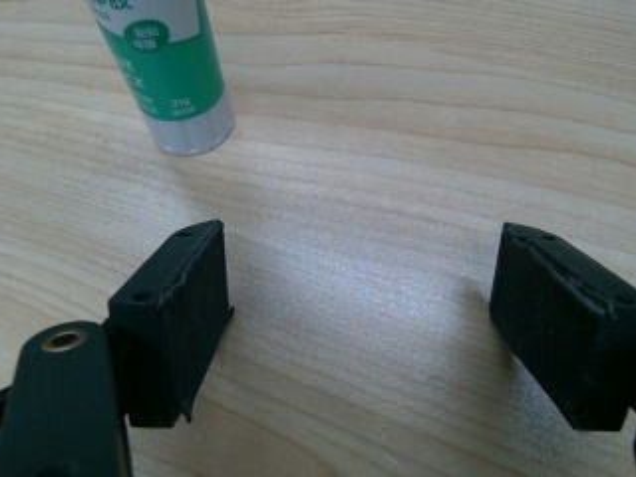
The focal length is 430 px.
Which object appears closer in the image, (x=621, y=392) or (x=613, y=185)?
(x=621, y=392)

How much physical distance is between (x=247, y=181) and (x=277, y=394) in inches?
2.33

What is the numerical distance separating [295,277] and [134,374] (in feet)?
0.164

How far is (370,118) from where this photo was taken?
5.33 inches

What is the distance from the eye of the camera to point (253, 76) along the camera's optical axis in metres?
0.145

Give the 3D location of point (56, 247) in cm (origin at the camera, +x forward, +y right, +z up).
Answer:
(11.4, -6.9, -0.2)

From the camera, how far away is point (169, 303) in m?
0.066

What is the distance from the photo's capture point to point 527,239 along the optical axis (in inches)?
3.17

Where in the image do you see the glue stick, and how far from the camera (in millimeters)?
(165,76), 104 millimeters

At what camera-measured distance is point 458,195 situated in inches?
4.77

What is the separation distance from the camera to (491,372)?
0.098m

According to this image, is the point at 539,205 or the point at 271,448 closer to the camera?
the point at 271,448

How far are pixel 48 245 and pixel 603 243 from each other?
147mm

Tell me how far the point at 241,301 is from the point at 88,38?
117mm

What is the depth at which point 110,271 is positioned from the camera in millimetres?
111

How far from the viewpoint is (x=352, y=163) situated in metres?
0.127

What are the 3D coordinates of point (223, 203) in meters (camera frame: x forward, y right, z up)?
(0.120, -0.026, 0.010)

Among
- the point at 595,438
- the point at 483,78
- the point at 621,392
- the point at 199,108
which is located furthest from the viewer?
the point at 483,78
